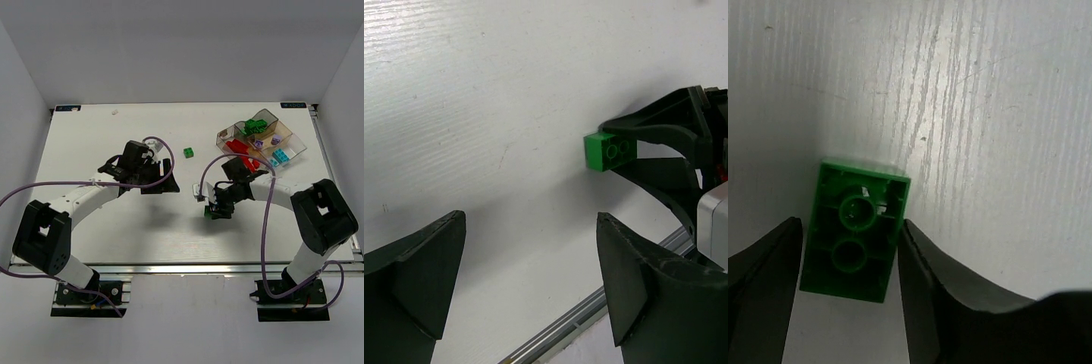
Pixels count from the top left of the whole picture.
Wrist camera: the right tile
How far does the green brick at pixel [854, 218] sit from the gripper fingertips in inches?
0.8 inches.
